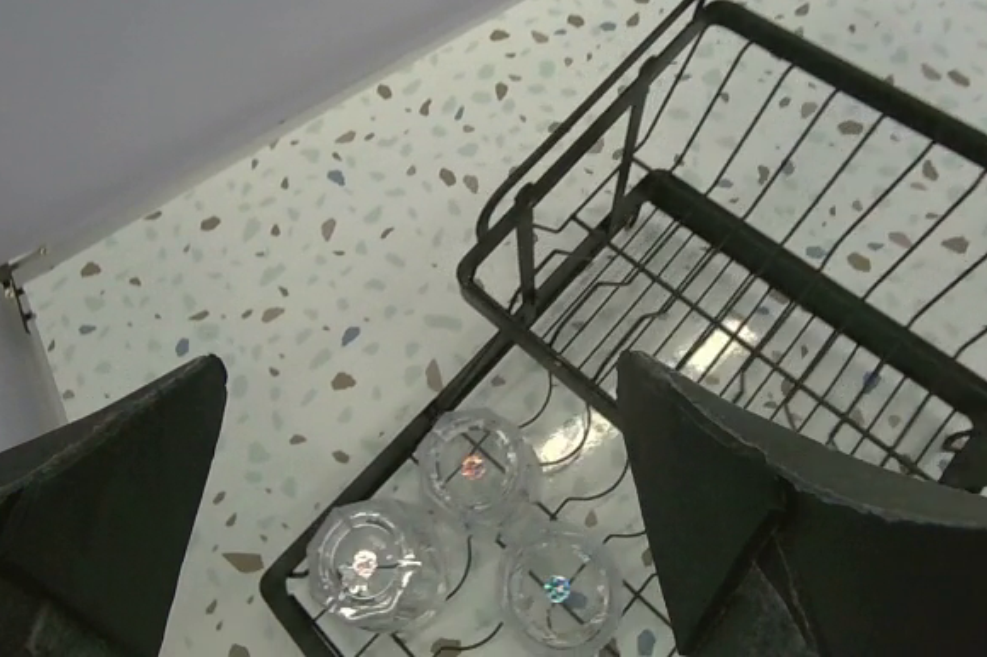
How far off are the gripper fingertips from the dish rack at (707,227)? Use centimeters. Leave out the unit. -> 40.7
